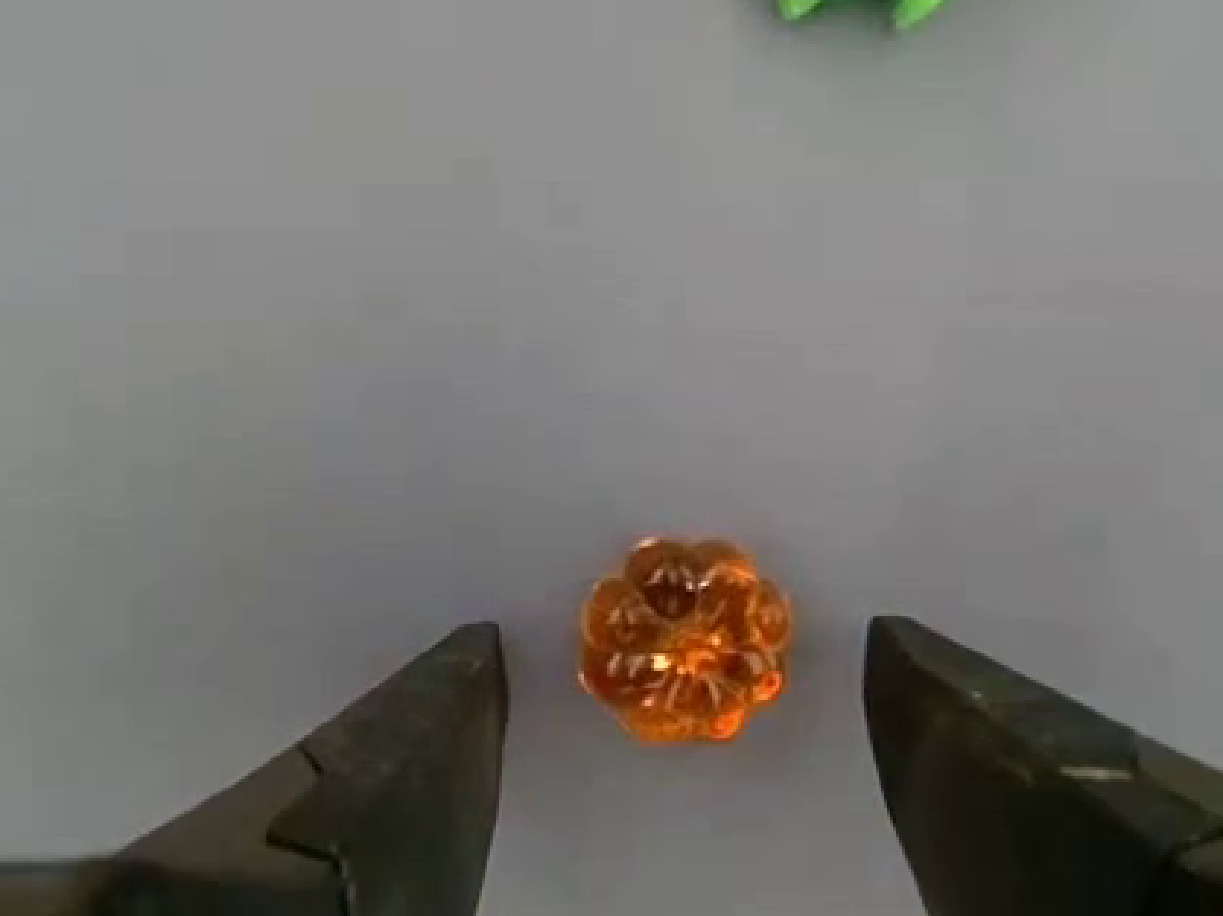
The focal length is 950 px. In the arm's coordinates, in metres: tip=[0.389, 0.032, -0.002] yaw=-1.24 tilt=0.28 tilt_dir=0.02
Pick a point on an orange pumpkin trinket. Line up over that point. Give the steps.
Orange pumpkin trinket: pixel (684, 640)
Spot straight below the gripper: (681, 677)
Offset right in the picture ~ -0.002 m
Offset up in the picture ~ 0.006 m
Picture right, in the arm's axes = (cos(yaw), sin(yaw)) = (cos(-1.24), sin(-1.24)) = (0.325, -0.946)
Picture up, in the arm's axes = (-sin(yaw), cos(yaw)) = (0.946, 0.325)
Move = offset right * picture right + offset up * picture up = -0.002 * (0.325, -0.946) + 0.006 * (0.946, 0.325) = (0.005, 0.004) m
Target = tip + move = (0.389, 0.032) + (0.005, 0.004) = (0.394, 0.036) m
Distance to move = sqrt(0.005**2 + 0.004**2) = 0.006 m
Lined up already (within 0.02 m)? 0.006 < 0.02, so yes
